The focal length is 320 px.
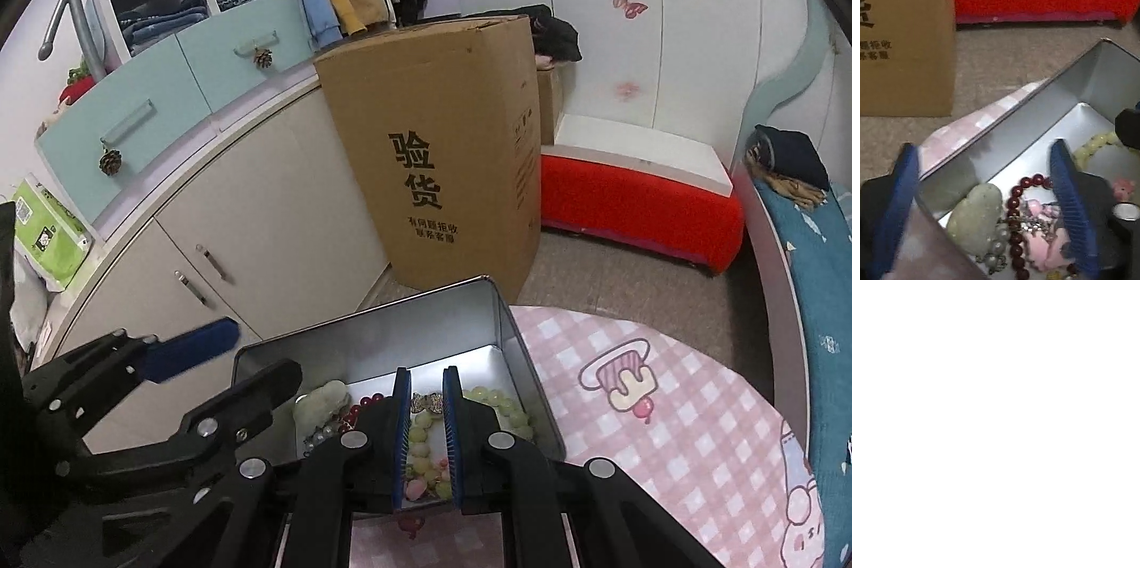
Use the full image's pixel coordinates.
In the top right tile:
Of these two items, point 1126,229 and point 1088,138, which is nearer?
point 1126,229

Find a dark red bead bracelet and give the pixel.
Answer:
(1018, 228)

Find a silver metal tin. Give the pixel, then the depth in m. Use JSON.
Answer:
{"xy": [1013, 123], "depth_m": 0.165}

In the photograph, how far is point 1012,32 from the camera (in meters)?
1.30

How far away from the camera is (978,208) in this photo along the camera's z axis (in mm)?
188

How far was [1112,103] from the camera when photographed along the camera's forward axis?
0.22m

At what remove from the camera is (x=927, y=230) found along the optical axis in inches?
7.55

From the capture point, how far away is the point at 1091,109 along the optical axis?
238 mm

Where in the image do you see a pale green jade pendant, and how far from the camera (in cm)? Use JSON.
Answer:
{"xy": [976, 218], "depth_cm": 18.5}

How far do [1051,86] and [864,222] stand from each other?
0.390 feet

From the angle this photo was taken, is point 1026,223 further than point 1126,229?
Yes

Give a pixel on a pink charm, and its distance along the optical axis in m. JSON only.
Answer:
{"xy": [1041, 246], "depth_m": 0.183}

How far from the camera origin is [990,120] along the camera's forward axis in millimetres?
231

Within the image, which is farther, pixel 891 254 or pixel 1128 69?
pixel 1128 69

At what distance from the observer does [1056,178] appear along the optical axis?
10.9cm

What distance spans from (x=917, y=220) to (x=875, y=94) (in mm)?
875

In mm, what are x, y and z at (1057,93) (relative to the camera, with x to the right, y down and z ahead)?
(33, -26, 184)

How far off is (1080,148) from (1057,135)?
20mm

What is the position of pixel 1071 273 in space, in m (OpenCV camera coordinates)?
(0.042, 0.080, 0.178)

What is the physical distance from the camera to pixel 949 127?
0.749 feet

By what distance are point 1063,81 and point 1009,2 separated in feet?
3.51
